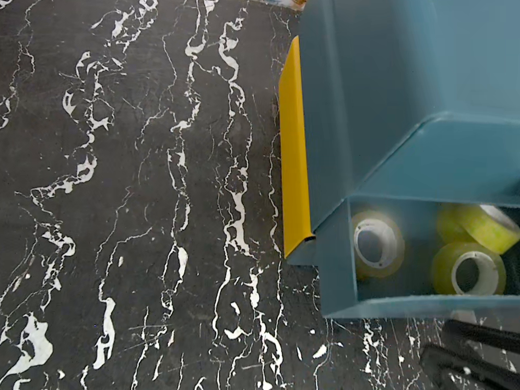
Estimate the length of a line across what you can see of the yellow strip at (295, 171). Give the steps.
True size ~ 19.7 cm
Edge pixels: (291, 43), (298, 244)
Size in the image = sqrt((298 - 291)**2 + (244 - 43)**2) = 201 px
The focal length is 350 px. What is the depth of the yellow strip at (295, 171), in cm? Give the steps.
Depth = focal length * true size / size in the image = 350 * 19.7 / 201 = 34.3 cm
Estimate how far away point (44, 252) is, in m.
0.30
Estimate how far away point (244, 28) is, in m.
0.44
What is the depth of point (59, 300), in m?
0.29
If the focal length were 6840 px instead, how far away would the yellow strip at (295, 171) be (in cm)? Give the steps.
Depth = focal length * true size / size in the image = 6840 * 19.7 / 201 = 670.4 cm
